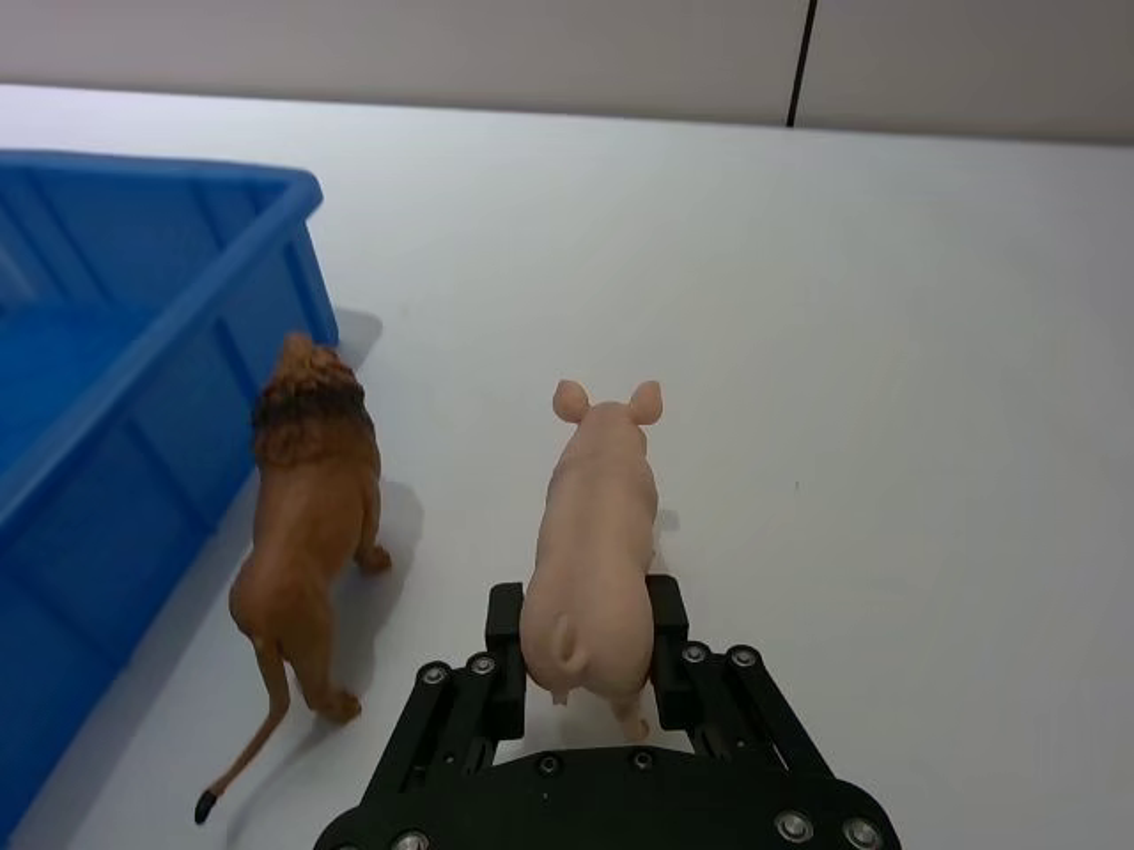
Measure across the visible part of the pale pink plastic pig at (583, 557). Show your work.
True span ≈ 2.7 cm
Opposite edges: (535, 556), (652, 560)
Span in pixels = √((652 - 535)² + (560 - 556)²) = 117 px
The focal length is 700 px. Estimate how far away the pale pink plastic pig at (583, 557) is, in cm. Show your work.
Distance = focal length × true span / span in pixels = 700 × 2.7 / 117 = 16.2 cm
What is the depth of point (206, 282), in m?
0.214
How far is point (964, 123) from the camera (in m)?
0.410
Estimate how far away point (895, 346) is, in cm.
28.9
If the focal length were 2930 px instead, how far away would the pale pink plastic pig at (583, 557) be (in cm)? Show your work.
Distance = focal length × true span / span in pixels = 2930 × 2.7 / 117 = 67.6 cm
